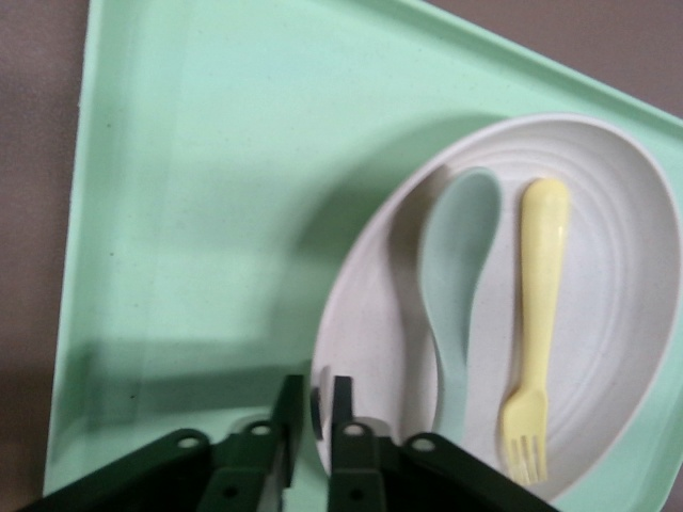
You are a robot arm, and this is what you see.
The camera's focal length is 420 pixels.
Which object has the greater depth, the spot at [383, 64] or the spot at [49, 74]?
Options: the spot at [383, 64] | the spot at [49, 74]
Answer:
the spot at [383, 64]
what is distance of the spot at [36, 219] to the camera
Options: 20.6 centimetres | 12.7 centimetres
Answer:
12.7 centimetres
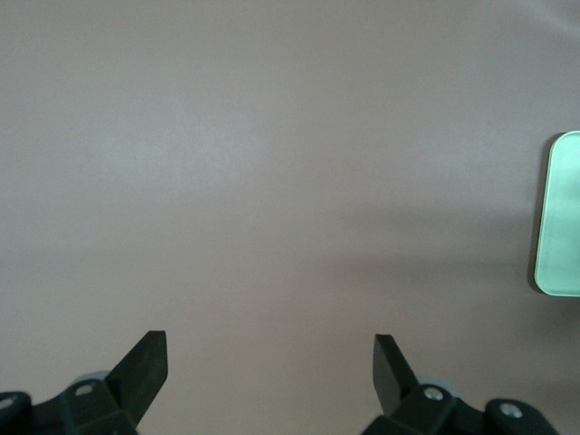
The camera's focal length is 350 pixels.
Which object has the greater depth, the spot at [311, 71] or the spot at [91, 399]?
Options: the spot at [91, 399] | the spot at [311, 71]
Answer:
the spot at [311, 71]
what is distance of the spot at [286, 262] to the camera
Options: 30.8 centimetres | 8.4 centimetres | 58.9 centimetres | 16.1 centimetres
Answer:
58.9 centimetres
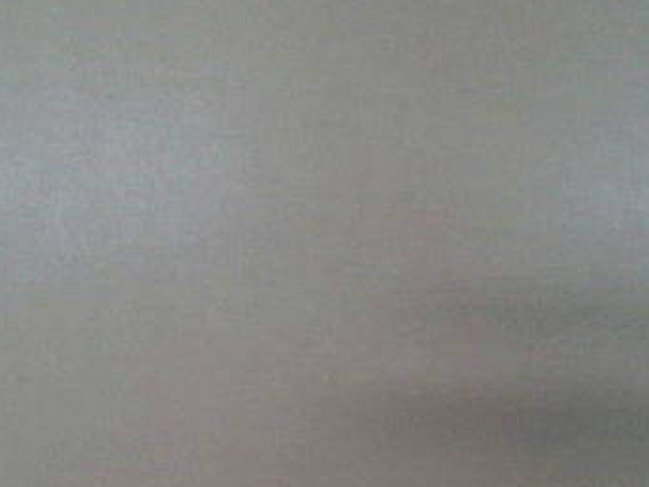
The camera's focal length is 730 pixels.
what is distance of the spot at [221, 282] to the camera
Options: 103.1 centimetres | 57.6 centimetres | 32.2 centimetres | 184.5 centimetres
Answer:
57.6 centimetres
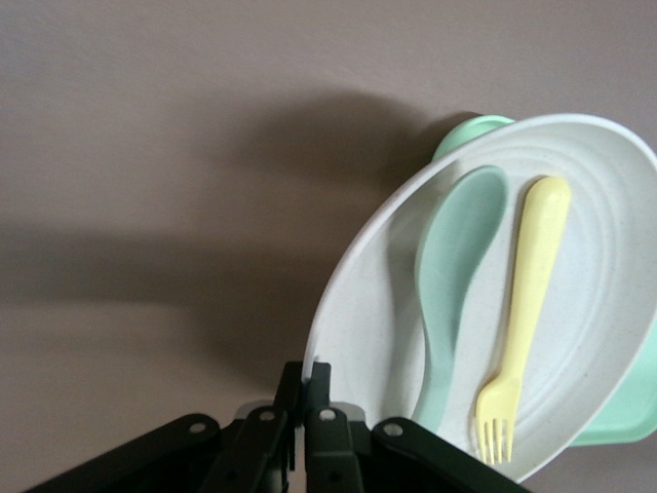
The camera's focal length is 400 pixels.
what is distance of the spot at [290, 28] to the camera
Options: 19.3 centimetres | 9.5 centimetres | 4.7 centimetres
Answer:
19.3 centimetres
